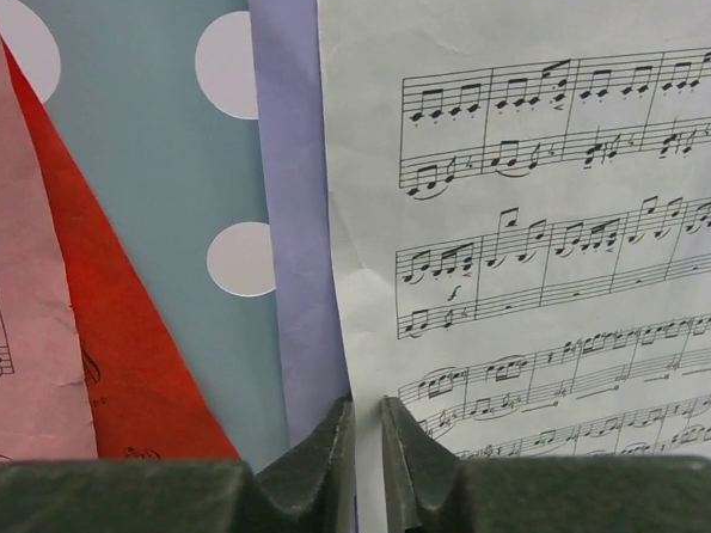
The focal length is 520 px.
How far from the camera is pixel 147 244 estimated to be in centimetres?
11.5

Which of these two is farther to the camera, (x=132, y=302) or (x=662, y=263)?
(x=662, y=263)

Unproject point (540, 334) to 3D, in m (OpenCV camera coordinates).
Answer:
(0.055, 0.020, 0.151)

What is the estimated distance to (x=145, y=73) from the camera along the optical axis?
0.099 meters

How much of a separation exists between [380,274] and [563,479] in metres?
0.093

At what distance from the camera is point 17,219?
0.105 metres

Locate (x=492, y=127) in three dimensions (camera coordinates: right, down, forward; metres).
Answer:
(0.031, -0.032, 0.118)

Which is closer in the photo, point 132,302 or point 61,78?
point 61,78

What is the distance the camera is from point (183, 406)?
0.136 m

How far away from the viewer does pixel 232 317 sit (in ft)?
0.421

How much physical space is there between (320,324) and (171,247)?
4.0 centimetres

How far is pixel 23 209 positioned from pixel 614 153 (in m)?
0.134

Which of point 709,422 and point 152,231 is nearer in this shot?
point 152,231

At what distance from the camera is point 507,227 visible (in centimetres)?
13.0

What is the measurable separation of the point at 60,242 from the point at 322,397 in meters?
0.074

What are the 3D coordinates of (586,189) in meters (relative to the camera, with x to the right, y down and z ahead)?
(0.060, -0.020, 0.132)

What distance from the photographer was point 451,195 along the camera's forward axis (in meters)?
0.122

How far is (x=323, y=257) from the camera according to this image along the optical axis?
0.123m

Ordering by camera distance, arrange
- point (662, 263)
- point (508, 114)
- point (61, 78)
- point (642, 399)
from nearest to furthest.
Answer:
point (61, 78)
point (508, 114)
point (662, 263)
point (642, 399)

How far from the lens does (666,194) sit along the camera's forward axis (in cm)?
14.0

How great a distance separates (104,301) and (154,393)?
29 millimetres

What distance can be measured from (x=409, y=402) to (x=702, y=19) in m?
0.121

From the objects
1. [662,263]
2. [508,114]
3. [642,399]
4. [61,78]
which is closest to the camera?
[61,78]
